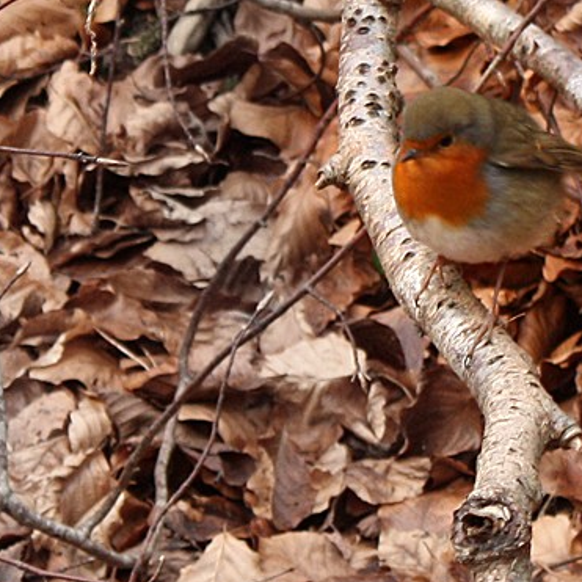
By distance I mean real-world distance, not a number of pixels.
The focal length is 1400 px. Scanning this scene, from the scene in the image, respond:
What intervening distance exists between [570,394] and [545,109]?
843 millimetres

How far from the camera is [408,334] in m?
4.00

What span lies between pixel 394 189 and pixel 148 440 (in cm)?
120

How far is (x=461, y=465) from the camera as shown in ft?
12.2

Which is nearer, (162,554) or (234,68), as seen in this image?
(162,554)

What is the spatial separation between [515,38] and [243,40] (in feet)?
6.55

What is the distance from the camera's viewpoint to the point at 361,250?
168 inches

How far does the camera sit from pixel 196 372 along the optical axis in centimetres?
409

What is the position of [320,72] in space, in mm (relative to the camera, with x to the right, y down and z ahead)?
(99, -720, 4623)

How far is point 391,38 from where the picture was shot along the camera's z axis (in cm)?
283

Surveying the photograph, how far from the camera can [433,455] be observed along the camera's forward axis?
149 inches

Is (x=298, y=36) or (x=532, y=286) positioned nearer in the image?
(x=532, y=286)

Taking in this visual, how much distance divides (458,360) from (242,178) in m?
2.29

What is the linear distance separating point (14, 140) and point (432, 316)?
2486mm

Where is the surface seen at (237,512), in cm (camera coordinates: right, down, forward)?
(-15, 62, 393)

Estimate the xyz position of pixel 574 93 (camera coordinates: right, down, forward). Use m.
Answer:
(0.66, -0.46, 3.23)

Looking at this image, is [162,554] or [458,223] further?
[162,554]

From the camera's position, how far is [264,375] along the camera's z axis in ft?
13.4

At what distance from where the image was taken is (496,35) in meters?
3.41

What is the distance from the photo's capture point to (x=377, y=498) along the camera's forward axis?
148 inches

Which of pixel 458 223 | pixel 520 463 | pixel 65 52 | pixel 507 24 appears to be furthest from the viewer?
pixel 65 52

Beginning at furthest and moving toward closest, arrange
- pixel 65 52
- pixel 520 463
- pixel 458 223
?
pixel 65 52 → pixel 458 223 → pixel 520 463

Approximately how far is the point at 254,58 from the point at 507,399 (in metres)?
2.75
